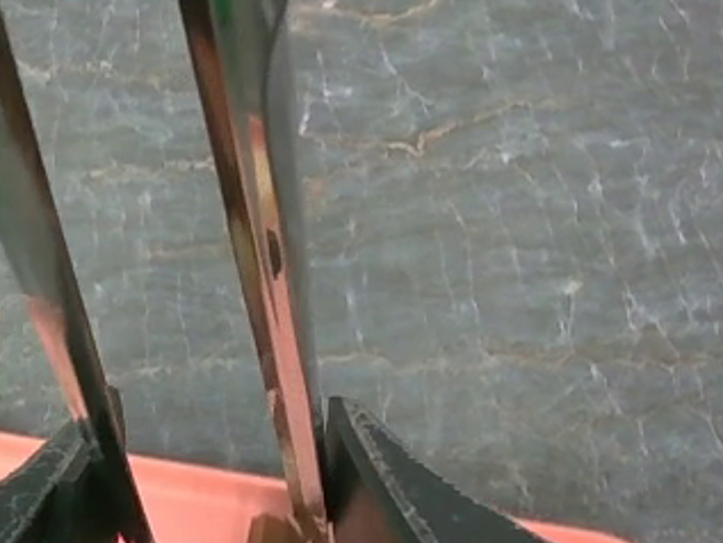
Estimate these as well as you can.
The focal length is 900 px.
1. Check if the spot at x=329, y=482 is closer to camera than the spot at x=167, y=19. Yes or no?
yes
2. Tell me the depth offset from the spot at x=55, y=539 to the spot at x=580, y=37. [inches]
Close to 11.8 in.
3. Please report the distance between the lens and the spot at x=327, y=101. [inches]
Its depth is about 14.7 in.
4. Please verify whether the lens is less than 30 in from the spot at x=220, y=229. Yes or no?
yes
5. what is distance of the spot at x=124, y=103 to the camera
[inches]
Looks like 14.6 in.
